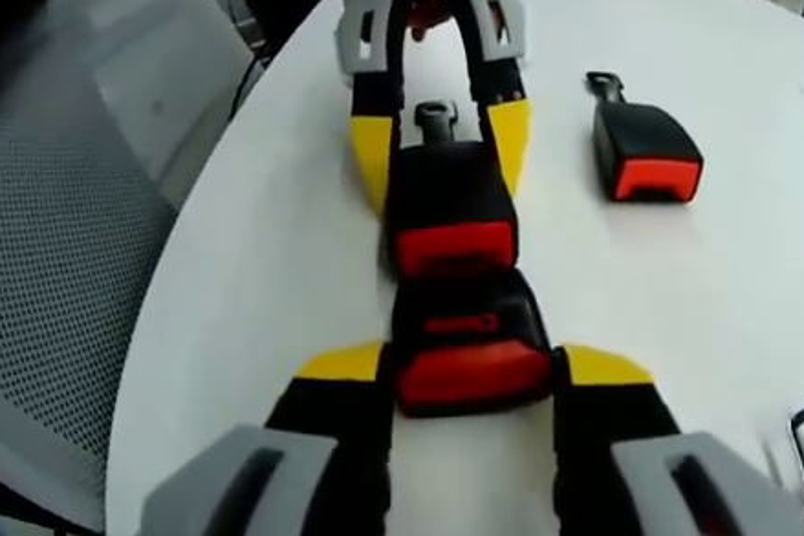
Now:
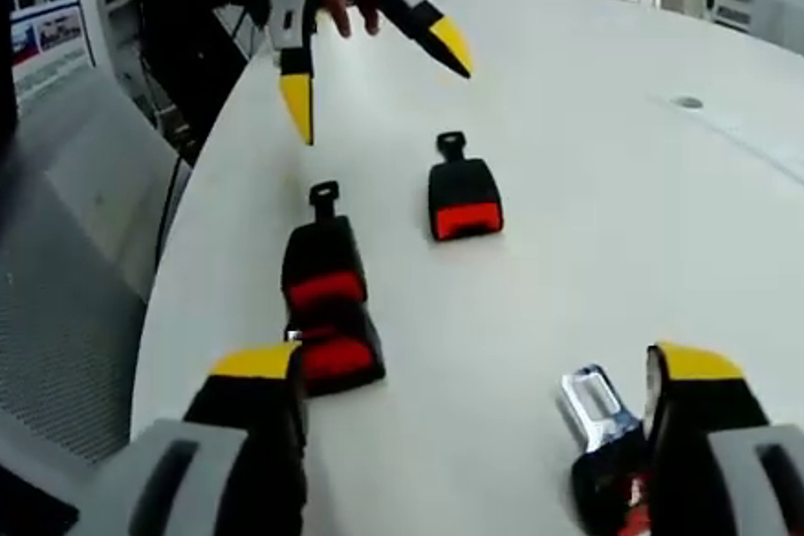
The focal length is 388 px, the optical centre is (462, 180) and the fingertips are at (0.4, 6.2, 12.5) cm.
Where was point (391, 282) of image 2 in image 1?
[548, 244]
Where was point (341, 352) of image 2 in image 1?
[502, 360]
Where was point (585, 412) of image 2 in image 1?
out of view
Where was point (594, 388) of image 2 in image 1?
out of view
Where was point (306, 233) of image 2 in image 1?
[418, 158]
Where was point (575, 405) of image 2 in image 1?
[797, 454]
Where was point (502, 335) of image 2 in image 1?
[707, 347]
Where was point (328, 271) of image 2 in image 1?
[464, 220]
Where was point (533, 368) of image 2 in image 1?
[746, 399]
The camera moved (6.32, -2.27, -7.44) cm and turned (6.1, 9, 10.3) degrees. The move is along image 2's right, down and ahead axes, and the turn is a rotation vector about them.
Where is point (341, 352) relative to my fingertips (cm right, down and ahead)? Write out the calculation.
Same point in image 1: (502, 360)
Lens distortion: too large to triangulate
Depth ≈ 16.6 cm
Right of the camera ≈ -5.8 cm
Down from the camera ≈ 8.2 cm
From the fingertips = (right, down, depth) − fingertips = (-5.8, 8.2, 16.6) − (0.4, 6.2, 12.5) = (-6.2, 2.0, 4.1) cm
Is that point where the fingertips would close? no
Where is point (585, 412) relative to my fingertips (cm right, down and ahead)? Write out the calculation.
Same point in image 1: out of view, so can't triangulate
Depth ≈ 14.6 cm
Right of the camera ≈ 5.5 cm
Down from the camera ≈ 10.5 cm
From the fingertips = (right, down, depth) − fingertips = (5.5, 10.5, 14.6) − (0.4, 6.2, 12.5) = (5.1, 4.3, 2.1) cm
Is that point where the fingertips would close? no
